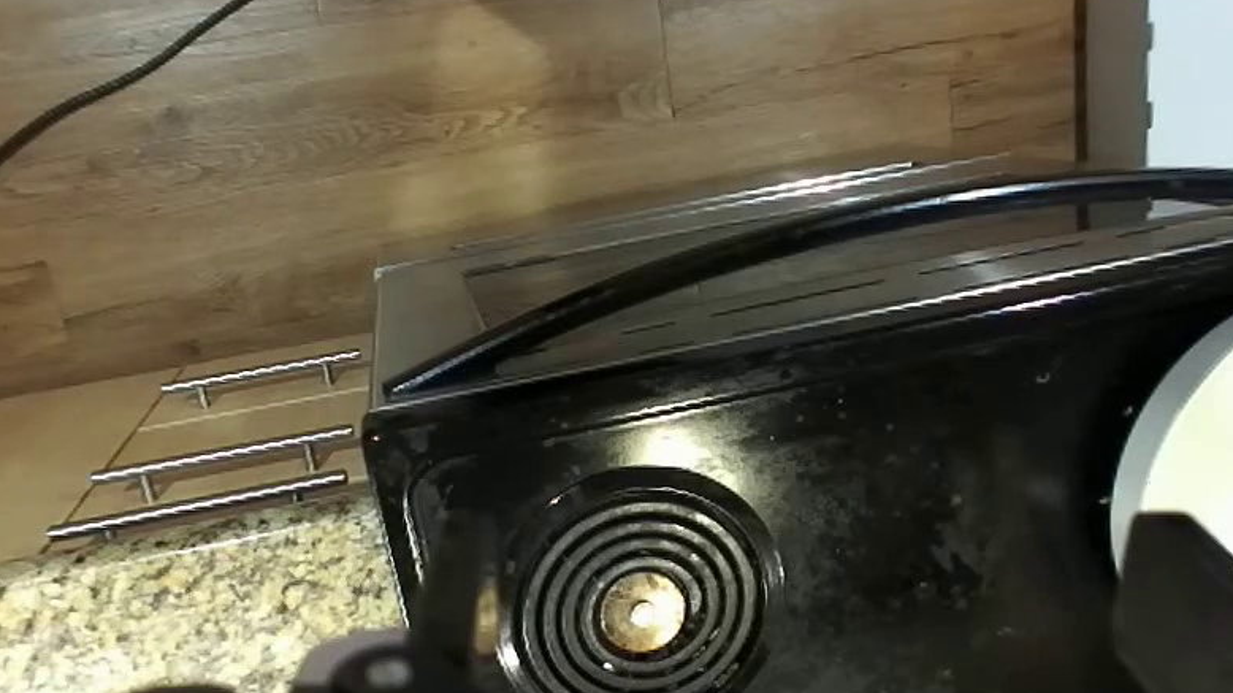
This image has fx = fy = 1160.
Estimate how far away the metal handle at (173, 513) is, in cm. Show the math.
Actual size ~ 19.2 cm
Edge pixels: (48, 538), (345, 479)
Apparent size = sqrt((345 - 48)**2 + (538 - 479)**2) = 303 px
Distance from the camera = focal length * actual size / apparent size = 1160 * 19.2 / 303 = 73.5 cm
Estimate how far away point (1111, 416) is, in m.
0.758
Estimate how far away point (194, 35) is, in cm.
138.0
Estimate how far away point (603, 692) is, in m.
0.743
